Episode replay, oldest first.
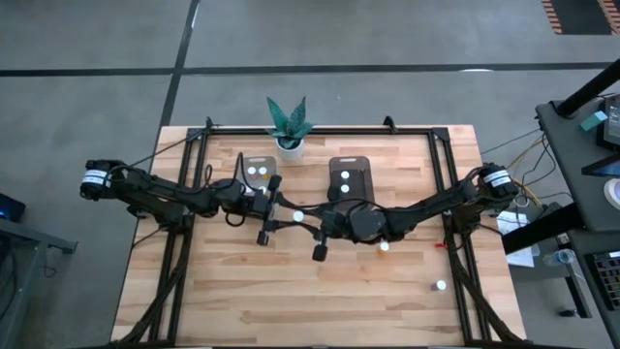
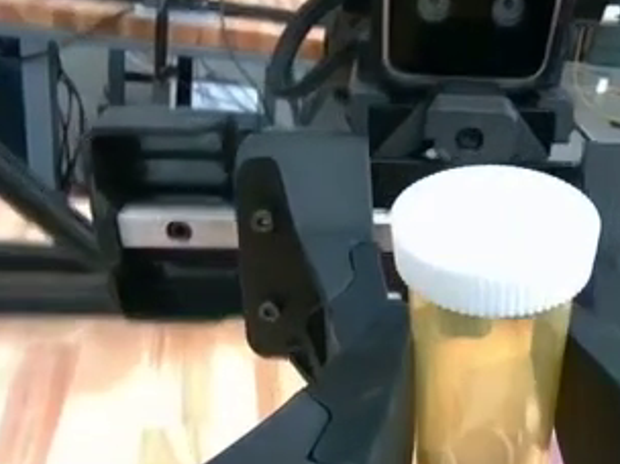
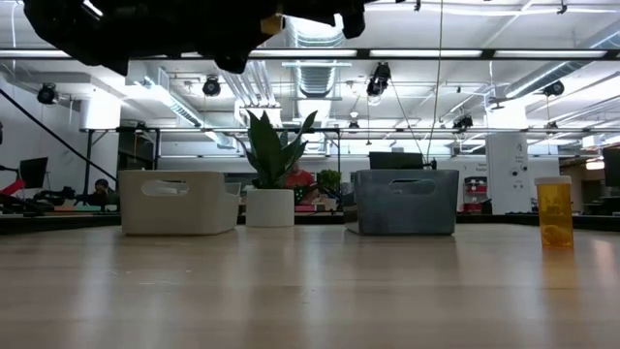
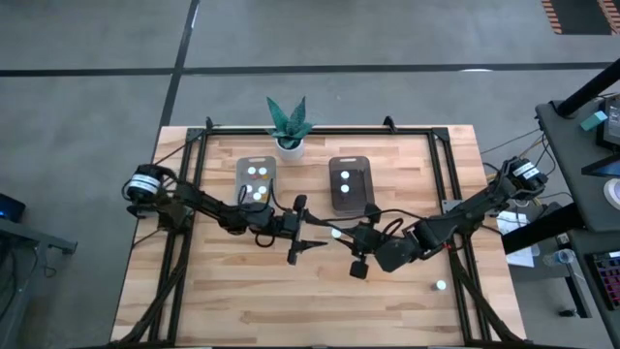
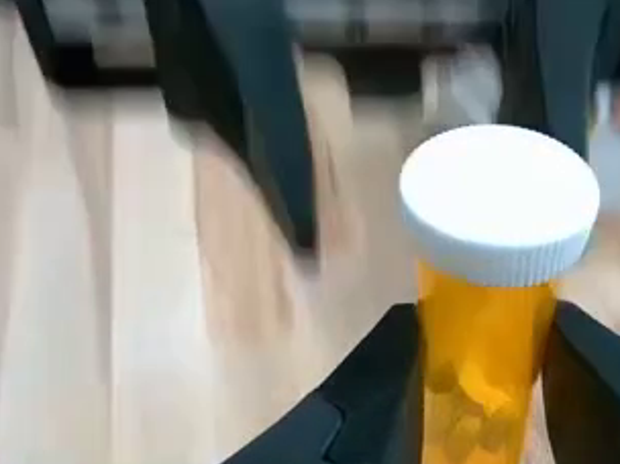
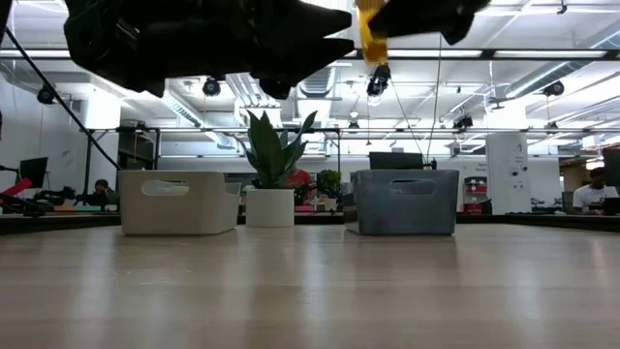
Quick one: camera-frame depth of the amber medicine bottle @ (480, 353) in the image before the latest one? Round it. The camera is 9 centimetres from the amber medicine bottle @ (480, 353) in the image before the latest one.
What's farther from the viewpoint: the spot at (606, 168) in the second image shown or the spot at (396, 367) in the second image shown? That would be the spot at (606, 168) in the second image shown.
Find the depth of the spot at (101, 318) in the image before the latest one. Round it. 35 centimetres or so.
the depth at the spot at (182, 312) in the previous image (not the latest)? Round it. 35 centimetres.
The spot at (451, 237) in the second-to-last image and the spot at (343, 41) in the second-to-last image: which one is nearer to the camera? The spot at (451, 237) in the second-to-last image, by the look of it.
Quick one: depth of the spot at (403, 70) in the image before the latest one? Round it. Its depth is about 19 centimetres.
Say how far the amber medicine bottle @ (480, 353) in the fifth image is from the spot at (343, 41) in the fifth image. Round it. That's roughly 11 centimetres.
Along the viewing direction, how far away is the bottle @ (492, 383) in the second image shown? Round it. Roughly 8 centimetres.
